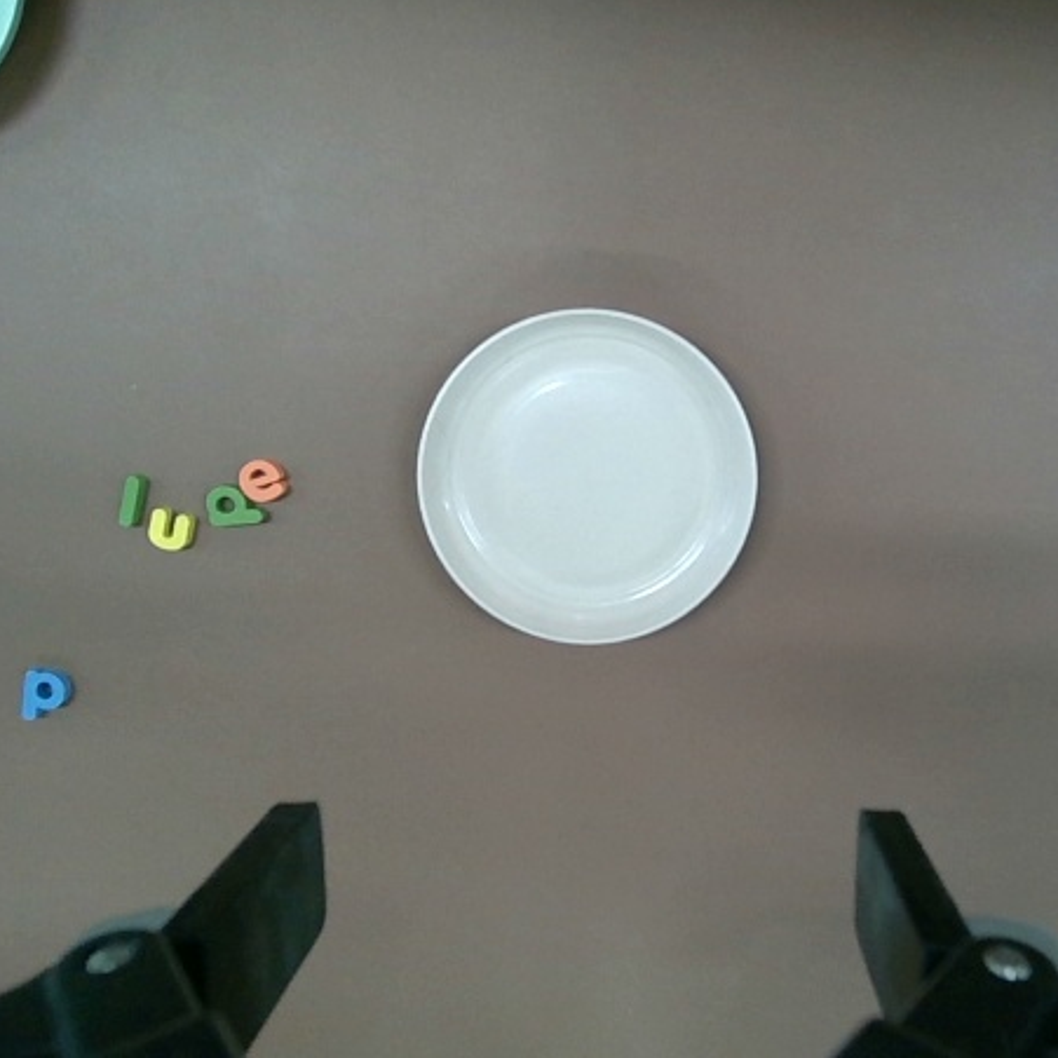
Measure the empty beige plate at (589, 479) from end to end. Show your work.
Real size ≈ 20.0 cm
Endpoints: (416, 477), (758, 477)
Size in the image = 758 − 416 = 342 px
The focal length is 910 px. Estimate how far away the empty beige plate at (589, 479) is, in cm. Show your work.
Distance from the camera = focal length × real size / size in the image = 910 × 20.0 / 342 = 53.2 cm
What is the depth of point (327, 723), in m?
0.58
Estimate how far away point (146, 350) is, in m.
0.54
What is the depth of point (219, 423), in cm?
54.7
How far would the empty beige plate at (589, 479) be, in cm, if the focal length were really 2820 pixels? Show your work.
Distance from the camera = focal length × real size / size in the image = 2820 × 20.0 / 342 = 164.9 cm
